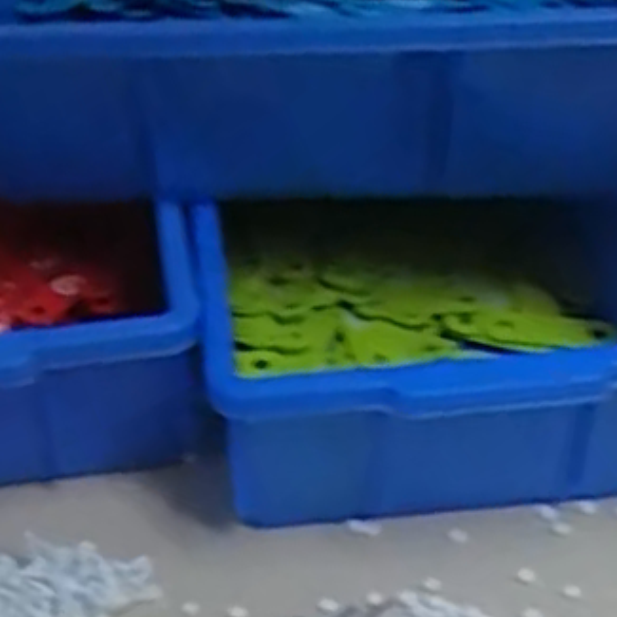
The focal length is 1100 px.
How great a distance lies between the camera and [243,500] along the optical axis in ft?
1.64

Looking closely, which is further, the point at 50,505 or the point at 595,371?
the point at 50,505

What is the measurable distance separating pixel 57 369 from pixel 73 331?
1.8 cm

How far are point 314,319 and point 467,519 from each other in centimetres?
14.7

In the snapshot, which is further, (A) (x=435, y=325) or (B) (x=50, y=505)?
(A) (x=435, y=325)

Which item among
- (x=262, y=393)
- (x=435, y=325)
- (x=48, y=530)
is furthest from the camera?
(x=435, y=325)

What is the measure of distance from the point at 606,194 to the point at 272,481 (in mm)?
242

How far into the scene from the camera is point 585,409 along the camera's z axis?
481 mm

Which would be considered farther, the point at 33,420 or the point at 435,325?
the point at 435,325

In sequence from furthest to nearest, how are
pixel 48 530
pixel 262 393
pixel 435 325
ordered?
1. pixel 435 325
2. pixel 48 530
3. pixel 262 393

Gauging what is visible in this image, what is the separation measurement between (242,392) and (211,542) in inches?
3.71

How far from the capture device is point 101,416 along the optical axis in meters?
0.52

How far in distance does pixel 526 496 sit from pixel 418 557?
64 millimetres

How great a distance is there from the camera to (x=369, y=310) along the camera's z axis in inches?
24.92

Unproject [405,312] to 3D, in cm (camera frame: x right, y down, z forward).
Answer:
(5.4, 0.2, 62.6)

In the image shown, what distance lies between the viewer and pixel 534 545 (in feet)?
1.69

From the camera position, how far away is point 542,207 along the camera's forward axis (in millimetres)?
615

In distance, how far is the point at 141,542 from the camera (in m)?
0.51

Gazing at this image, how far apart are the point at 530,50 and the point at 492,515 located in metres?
0.22

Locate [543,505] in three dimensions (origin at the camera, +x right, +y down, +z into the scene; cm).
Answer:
(11.2, 9.4, 53.1)

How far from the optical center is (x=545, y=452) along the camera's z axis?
50.5 cm

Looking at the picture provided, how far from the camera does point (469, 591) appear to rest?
1.602ft

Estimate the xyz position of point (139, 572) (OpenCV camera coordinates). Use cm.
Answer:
(-7.7, 12.1, 49.3)
